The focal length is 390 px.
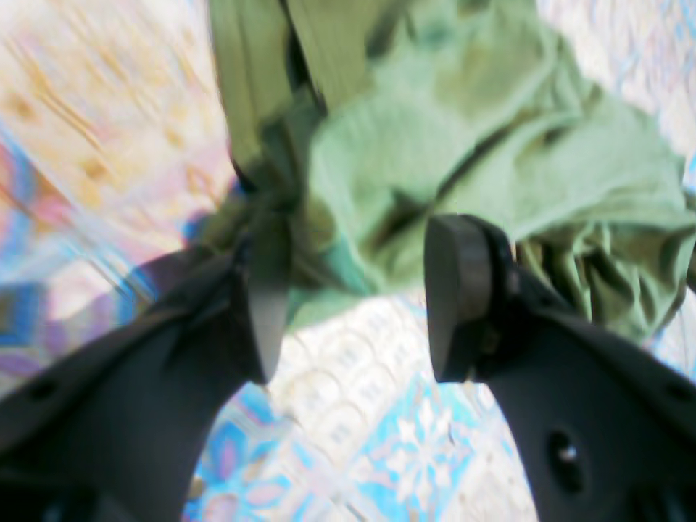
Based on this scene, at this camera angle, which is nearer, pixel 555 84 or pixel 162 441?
pixel 162 441

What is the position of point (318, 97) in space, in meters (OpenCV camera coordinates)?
(-0.014, -0.078, 0.191)

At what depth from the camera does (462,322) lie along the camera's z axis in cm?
8.8

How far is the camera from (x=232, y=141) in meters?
0.20

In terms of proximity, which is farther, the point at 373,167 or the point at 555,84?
the point at 555,84

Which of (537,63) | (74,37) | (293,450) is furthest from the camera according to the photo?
(537,63)

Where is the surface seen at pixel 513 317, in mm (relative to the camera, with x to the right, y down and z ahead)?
(36, 12, 83)

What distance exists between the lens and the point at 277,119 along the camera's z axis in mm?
200

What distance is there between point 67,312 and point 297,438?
0.12 m

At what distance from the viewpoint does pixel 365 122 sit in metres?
0.17

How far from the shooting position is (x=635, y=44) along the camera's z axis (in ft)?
1.42

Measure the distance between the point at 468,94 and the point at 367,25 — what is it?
67 mm

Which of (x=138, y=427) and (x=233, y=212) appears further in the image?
(x=233, y=212)

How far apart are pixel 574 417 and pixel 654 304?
0.29 m

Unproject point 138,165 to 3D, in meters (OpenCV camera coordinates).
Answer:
(-0.090, -0.041, 0.177)

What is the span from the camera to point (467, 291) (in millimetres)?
86

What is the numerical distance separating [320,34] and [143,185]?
0.11m

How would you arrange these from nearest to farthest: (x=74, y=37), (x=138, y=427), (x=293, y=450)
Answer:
(x=138, y=427) → (x=74, y=37) → (x=293, y=450)

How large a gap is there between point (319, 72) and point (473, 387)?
0.22 m

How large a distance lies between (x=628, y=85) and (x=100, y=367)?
53.7 cm

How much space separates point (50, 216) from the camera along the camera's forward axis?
16.1cm

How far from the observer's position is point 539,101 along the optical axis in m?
0.26

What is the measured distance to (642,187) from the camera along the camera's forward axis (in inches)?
11.11
